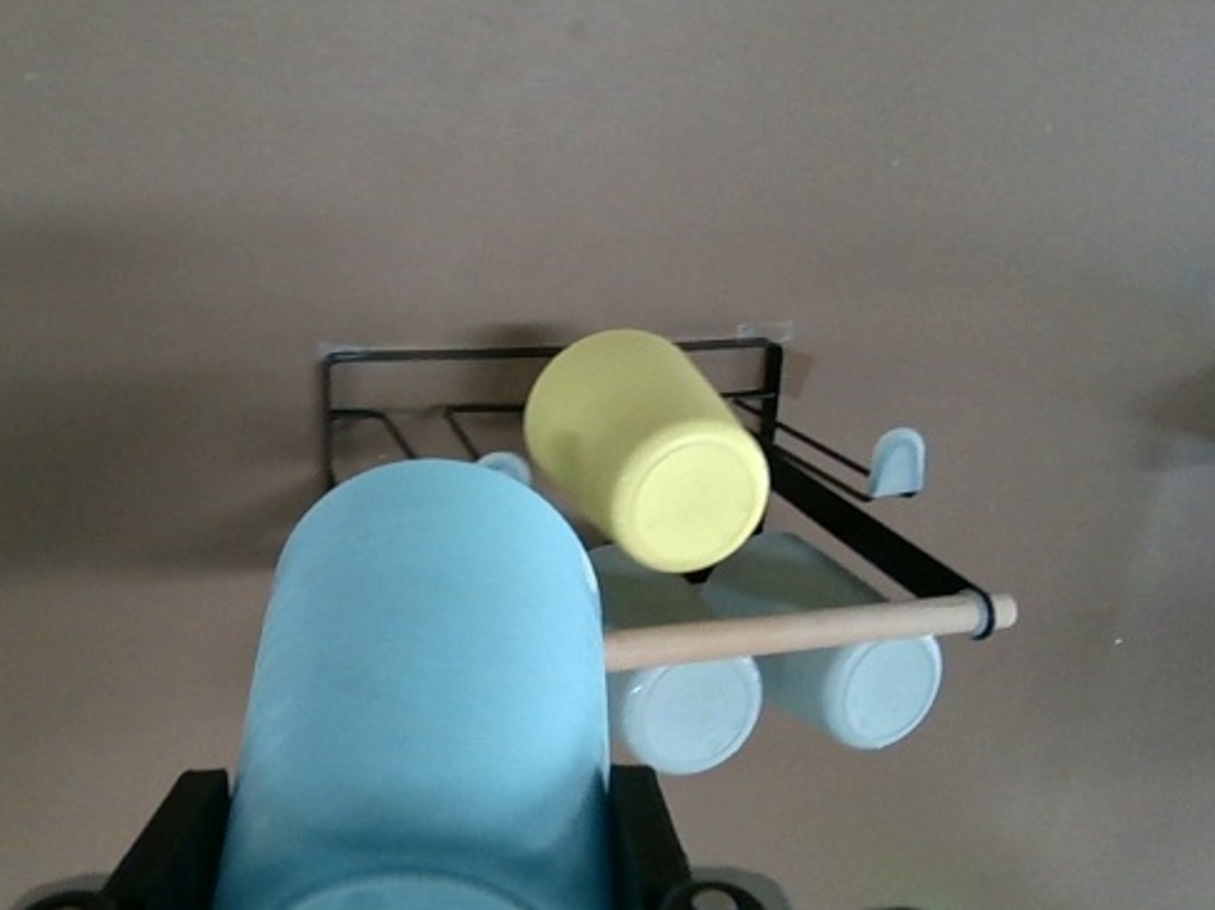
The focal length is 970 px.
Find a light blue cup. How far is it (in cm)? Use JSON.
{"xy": [413, 883], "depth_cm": 11.5}
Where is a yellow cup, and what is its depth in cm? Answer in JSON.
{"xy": [631, 431], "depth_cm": 33.0}
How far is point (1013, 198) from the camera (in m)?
0.510
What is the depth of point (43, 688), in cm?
46.3
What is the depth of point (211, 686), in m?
0.485
